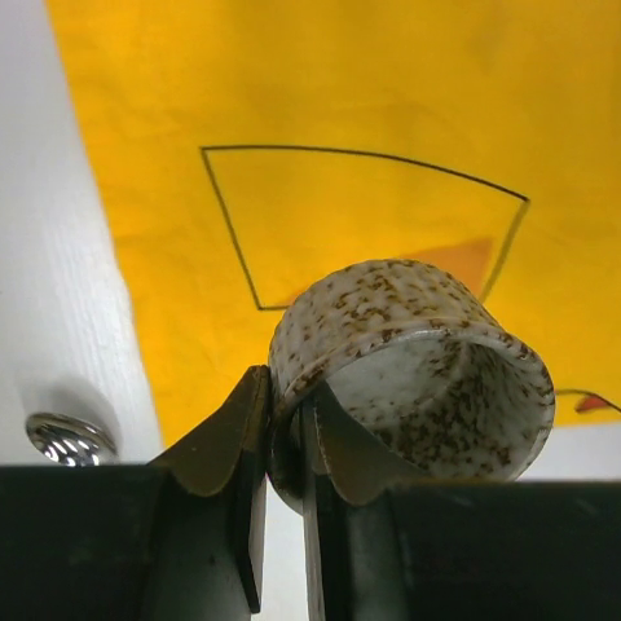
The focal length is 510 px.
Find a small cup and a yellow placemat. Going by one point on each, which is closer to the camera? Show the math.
Small cup: pixel (494, 384), depth ≈ 14.5 cm
Yellow placemat: pixel (276, 142), depth ≈ 25.3 cm
Compare the depths: 14.5 < 25.3
Closer to the camera: small cup
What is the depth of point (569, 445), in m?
0.32
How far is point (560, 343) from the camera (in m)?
0.29
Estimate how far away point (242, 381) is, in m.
0.13
